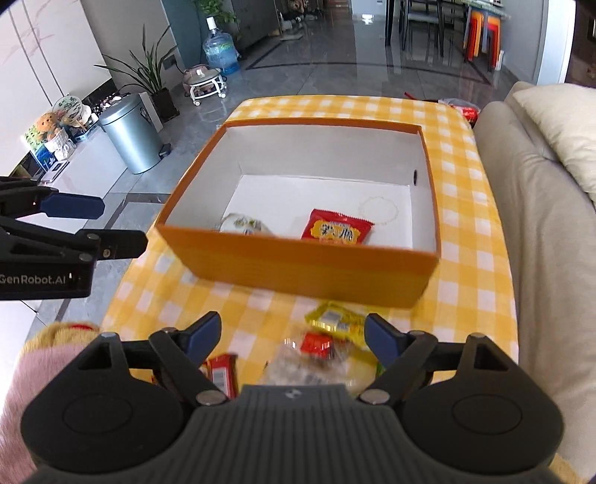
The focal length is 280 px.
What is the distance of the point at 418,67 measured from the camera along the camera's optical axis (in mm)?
1724

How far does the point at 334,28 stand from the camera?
280.1 centimetres

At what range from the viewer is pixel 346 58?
1.933 metres

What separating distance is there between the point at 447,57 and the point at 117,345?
9.856 feet

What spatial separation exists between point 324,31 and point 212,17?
1721 mm

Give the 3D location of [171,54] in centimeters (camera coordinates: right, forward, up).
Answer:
(-101.4, 172.6, 163.2)

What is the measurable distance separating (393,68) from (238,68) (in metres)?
1.326

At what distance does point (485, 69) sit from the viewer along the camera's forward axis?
1.692 m

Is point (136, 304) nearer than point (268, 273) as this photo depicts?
No

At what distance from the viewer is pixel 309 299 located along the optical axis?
333 millimetres

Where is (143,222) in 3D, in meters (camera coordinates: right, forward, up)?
(-0.646, 1.078, 0.123)

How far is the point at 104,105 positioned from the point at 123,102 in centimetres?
33.3

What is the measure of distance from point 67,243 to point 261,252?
7.17 inches

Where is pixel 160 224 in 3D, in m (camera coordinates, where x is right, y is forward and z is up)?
(-0.148, 0.284, 0.030)

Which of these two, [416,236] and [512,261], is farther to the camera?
[512,261]

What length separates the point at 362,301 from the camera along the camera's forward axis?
1.018 feet

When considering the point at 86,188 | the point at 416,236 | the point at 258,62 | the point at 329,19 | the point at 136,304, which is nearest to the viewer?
the point at 416,236

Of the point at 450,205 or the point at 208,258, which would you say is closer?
the point at 208,258

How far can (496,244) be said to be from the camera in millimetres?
330

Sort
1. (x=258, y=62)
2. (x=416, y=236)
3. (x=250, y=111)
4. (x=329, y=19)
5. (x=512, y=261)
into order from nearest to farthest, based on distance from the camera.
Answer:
(x=416, y=236) → (x=512, y=261) → (x=250, y=111) → (x=258, y=62) → (x=329, y=19)

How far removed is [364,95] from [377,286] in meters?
1.579

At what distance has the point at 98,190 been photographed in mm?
1235

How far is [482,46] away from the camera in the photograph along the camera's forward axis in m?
1.547
